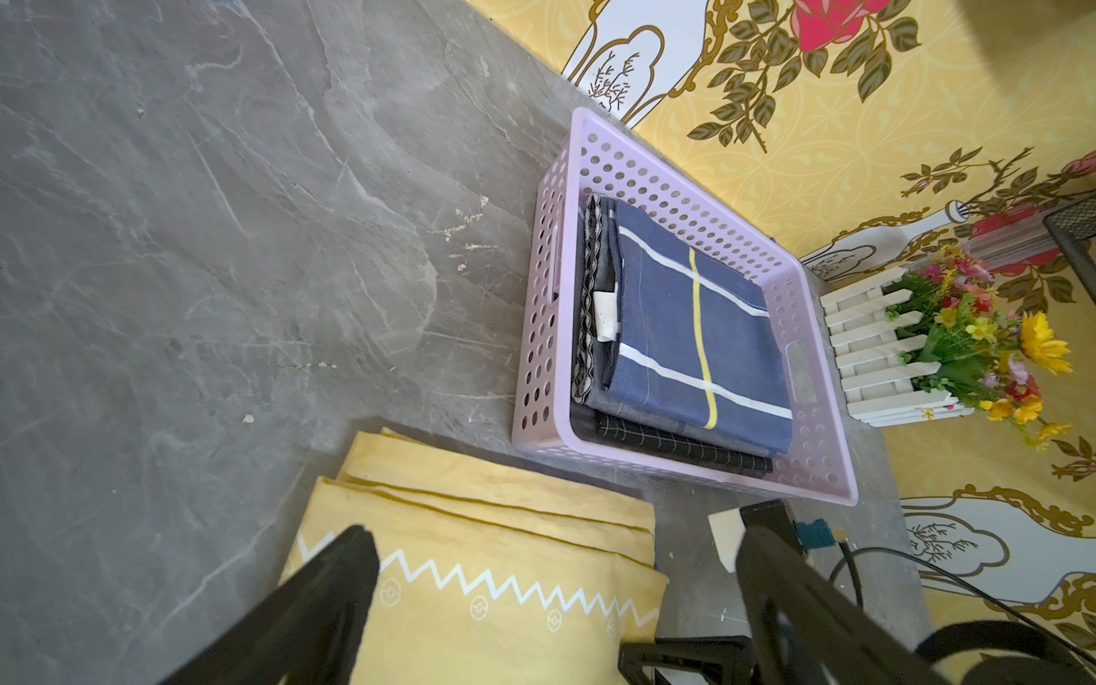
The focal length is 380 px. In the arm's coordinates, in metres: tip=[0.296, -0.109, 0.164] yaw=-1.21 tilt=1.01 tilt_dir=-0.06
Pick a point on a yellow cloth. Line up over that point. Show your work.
Yellow cloth: pixel (500, 603)
Where the gripper would land: (407, 531)
Error right in the image ~ 0.059 m
Error up in the image ~ -0.037 m
Image right, in the arm's axes = (cos(yaw), sin(yaw)) = (cos(-1.21), sin(-1.21)) = (0.353, -0.936)
Image up, in the arm's axes = (-sin(yaw), cos(yaw)) = (0.936, 0.353)
Move = error right * image right + error up * image up = 0.059 * (0.353, -0.936) + (-0.037) * (0.936, 0.353) = (-0.014, -0.068) m
New position = tip + move = (0.296, -0.109) + (-0.014, -0.068) = (0.282, -0.177) m
Length of the move = sqrt((-0.014)**2 + (-0.068)**2) = 0.069 m
Already lined up (within 0.02 m)? 0.069 >= 0.02, so no
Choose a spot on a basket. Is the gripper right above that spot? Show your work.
Basket: pixel (603, 162)
Where the gripper would land: (407, 531)
Error right in the image ~ 0.122 m
Error up in the image ~ 0.280 m
Image right, in the arm's axes = (cos(yaw), sin(yaw)) = (cos(-1.21), sin(-1.21)) = (0.353, -0.936)
Image up, in the arm's axes = (-sin(yaw), cos(yaw)) = (0.936, 0.353)
Move = error right * image right + error up * image up = 0.122 * (0.353, -0.936) + 0.280 * (0.936, 0.353) = (0.305, -0.015) m
New position = tip + move = (0.296, -0.109) + (0.305, -0.015) = (0.601, -0.124) m
Length of the move = sqrt(0.305**2 + (-0.015)**2) = 0.305 m
Lined up (within 0.02 m)? 0.305 >= 0.02, so no
